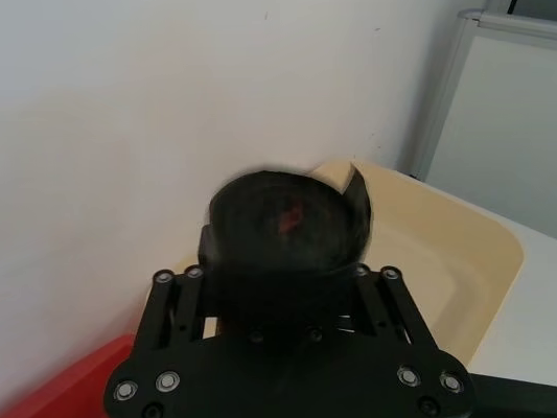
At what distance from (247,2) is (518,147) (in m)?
0.73

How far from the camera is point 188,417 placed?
9.7 centimetres

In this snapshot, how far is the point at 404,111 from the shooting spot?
0.84 metres

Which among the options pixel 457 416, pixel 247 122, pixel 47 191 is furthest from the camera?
pixel 247 122

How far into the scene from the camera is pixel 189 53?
0.31m

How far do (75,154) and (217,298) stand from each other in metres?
0.17

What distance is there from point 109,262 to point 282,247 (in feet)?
0.80

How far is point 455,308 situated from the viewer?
1.544 ft

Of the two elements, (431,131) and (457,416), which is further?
(431,131)

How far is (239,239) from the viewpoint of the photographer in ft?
0.42

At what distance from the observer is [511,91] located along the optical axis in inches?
32.17

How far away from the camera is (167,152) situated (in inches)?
13.03

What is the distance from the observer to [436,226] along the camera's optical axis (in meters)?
0.53

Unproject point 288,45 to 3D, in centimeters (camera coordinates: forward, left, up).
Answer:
(41.2, -1.0, 16.5)

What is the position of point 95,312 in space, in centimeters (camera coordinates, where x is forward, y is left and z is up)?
(33.3, 15.1, -8.6)

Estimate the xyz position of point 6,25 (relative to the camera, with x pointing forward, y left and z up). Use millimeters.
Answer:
(200, 137, 93)

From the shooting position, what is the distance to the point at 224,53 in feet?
1.12

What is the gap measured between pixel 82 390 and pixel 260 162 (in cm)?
27.5

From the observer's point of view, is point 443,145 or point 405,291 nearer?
point 405,291

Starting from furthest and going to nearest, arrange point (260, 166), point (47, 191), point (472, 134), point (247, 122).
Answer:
point (472, 134)
point (260, 166)
point (247, 122)
point (47, 191)

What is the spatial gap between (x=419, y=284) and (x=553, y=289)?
0.18 meters

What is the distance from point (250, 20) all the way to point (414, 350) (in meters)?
0.31

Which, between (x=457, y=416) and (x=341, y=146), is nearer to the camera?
(x=457, y=416)
